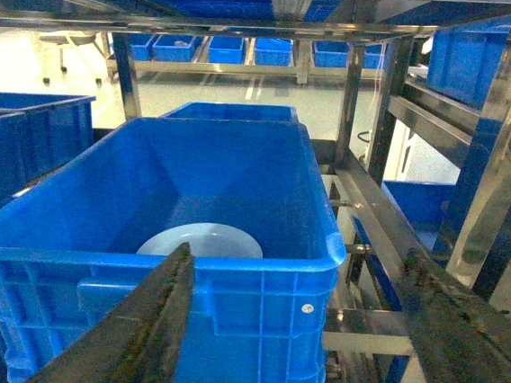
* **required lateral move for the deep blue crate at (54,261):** left
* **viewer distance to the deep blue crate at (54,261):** 27.6 cm
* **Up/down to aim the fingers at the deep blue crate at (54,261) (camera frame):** down
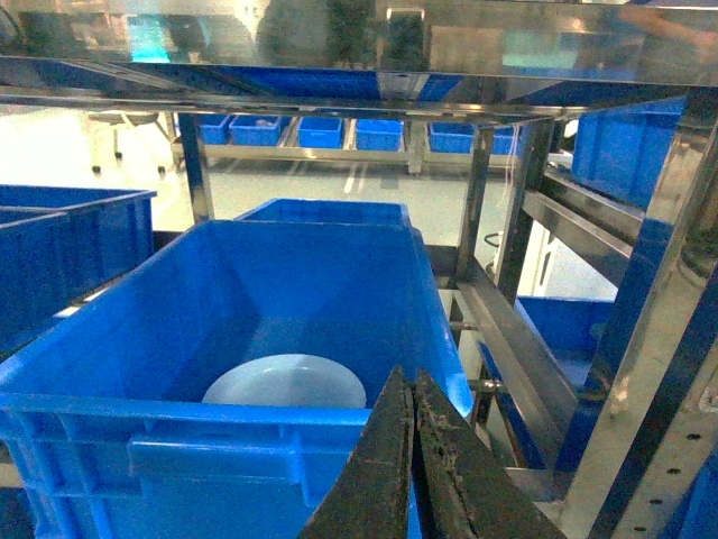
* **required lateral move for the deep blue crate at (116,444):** left
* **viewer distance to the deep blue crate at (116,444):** 27.8 cm
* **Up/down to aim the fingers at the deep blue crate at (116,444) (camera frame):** down
